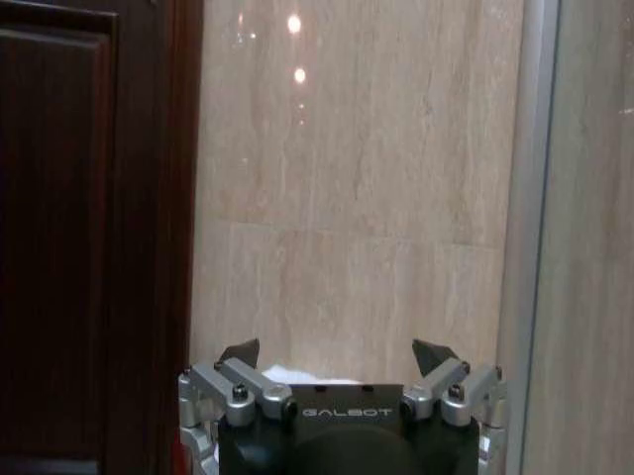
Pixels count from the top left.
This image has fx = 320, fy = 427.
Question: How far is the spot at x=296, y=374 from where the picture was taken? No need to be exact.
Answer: I'd estimate 524 mm.

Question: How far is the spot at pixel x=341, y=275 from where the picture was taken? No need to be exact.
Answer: Somewhere near 517 mm.

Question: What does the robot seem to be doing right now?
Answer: It seems to be holding its open gripper near a white item by a tiled wall, perhaps about to pick it up.

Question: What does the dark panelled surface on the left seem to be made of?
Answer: Dark brown wood

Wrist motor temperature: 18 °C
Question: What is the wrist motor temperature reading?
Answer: 18 °C

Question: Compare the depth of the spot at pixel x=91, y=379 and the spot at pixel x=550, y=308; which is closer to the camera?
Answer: Closer: the spot at pixel x=550, y=308

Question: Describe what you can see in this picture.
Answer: An open black and silver gripper faces a glossy beige tiled wall, with dark panelled wood on the left, a grey vertical frame on the right and a bit of something white behind the gripper.

